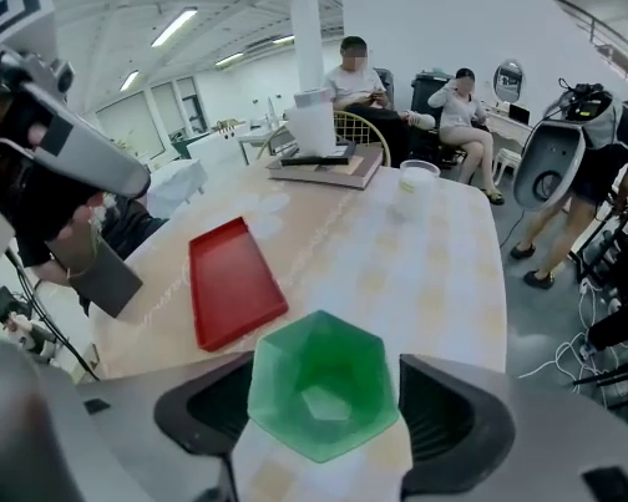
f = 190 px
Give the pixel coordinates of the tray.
(234, 280)
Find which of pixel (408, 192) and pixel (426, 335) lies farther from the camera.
Pixel (408, 192).
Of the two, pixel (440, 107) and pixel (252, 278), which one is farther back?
Pixel (440, 107).
